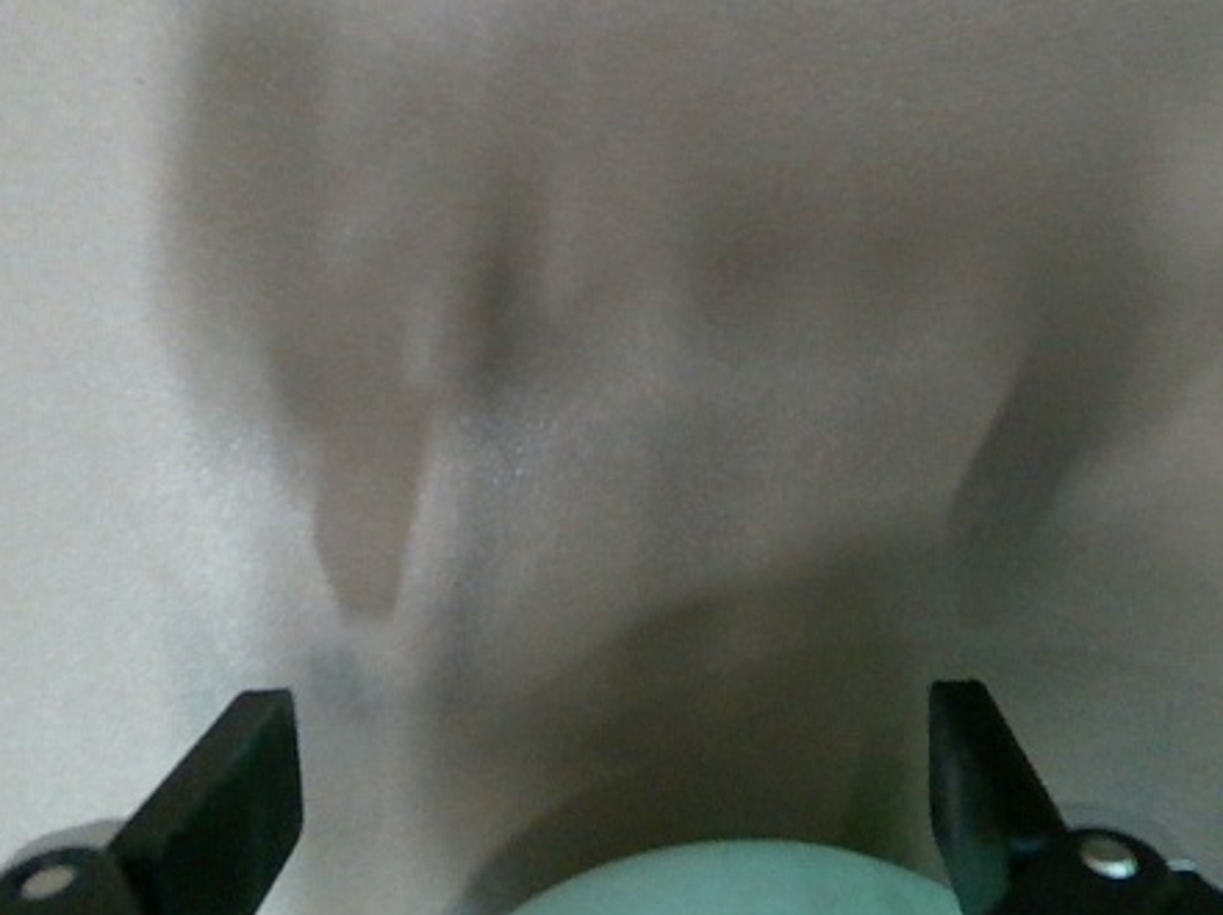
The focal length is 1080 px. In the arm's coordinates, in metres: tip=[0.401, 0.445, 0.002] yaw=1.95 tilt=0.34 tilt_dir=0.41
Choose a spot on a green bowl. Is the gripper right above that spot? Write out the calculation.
Green bowl: pixel (711, 899)
Going straight down, the gripper lands at: (618, 681)
Offset right in the image ≈ 0.014 m
Offset up in the image ≈ -0.025 m
Image right, in the arm's axes = (cos(yaw), sin(yaw)) = (cos(1.95), sin(1.95)) = (-0.370, 0.929)
Image up, in the arm's axes = (-sin(yaw), cos(yaw)) = (-0.929, -0.370)
Move = offset right × image right + offset up × image up = 0.014 × (-0.370, 0.929) + (-0.025) × (-0.929, -0.370) = (0.018, 0.022) m
Target = tip + move = (0.401, 0.445) + (0.018, 0.022) = (0.419, 0.467) m
Length of the move = √(0.018² + 0.022²) = 0.028 m
Lined up (within 0.02 m)? 0.028 ≥ 0.02, so no
